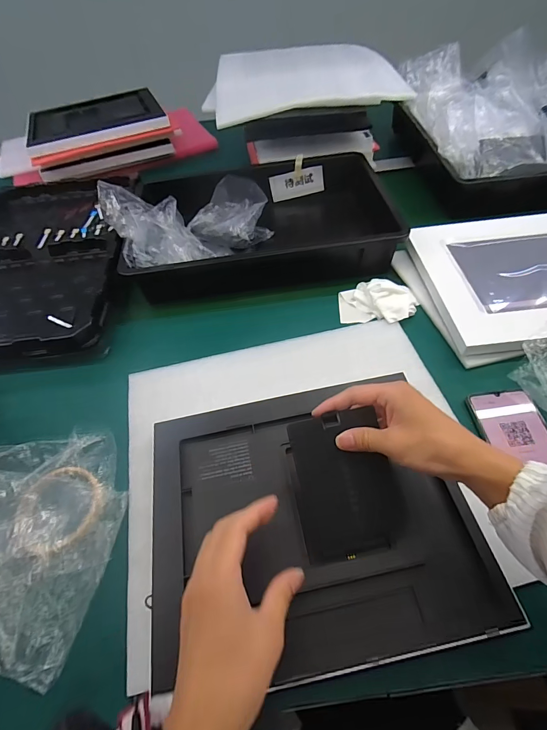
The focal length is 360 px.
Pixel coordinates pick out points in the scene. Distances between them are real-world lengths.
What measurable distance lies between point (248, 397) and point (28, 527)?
26.4cm

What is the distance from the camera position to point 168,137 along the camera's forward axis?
821 mm

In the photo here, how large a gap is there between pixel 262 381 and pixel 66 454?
243mm

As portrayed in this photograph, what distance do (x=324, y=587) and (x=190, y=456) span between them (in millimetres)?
178

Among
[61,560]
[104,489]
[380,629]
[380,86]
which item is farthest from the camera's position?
[380,86]

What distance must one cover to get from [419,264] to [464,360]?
0.572 feet

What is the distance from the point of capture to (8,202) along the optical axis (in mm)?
729

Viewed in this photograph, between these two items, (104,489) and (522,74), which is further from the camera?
(522,74)

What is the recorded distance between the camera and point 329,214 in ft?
2.41

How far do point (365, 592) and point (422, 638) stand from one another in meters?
0.05

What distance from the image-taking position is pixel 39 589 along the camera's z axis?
1.096 ft

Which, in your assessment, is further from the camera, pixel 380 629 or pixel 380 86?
pixel 380 86

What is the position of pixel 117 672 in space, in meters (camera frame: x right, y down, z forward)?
(-0.131, 0.258, 0.300)

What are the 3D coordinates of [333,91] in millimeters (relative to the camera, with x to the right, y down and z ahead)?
(97, -447, 583)

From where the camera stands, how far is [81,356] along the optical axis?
49.3 centimetres

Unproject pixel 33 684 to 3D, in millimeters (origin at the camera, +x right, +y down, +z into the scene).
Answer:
(-202, 268, 300)

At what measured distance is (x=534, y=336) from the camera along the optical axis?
42.9cm

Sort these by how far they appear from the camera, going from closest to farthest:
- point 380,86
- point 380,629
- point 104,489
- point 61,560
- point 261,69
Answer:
point 380,629
point 61,560
point 104,489
point 380,86
point 261,69

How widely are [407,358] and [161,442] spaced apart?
32.2 centimetres

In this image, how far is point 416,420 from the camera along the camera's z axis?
0.28 metres

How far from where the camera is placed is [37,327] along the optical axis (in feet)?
1.66

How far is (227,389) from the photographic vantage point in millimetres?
459
